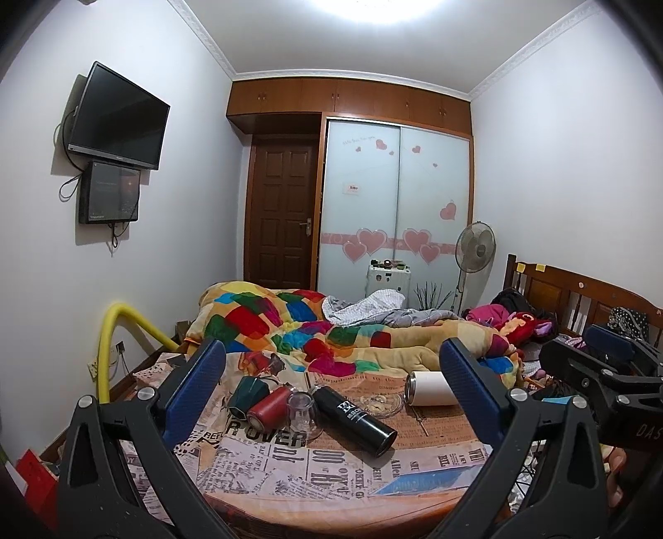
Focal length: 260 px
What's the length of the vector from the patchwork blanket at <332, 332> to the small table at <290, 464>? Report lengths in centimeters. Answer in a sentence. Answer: The distance of the patchwork blanket at <332, 332> from the small table at <290, 464> is about 71.7cm.
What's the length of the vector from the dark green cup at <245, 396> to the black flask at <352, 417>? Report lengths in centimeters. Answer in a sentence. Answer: The distance of the dark green cup at <245, 396> from the black flask at <352, 417> is about 22.4cm.
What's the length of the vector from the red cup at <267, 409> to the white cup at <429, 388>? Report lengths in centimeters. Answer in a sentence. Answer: The distance of the red cup at <267, 409> from the white cup at <429, 388> is about 34.6cm.
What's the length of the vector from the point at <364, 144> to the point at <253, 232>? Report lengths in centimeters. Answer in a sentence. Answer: The distance of the point at <364, 144> from the point at <253, 232> is about 166.1cm.
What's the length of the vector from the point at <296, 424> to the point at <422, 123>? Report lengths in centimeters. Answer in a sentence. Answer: The distance of the point at <296, 424> from the point at <422, 123> is about 261.5cm.
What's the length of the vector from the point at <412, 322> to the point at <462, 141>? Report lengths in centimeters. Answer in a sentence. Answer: The distance of the point at <412, 322> from the point at <462, 141> is about 216.5cm.
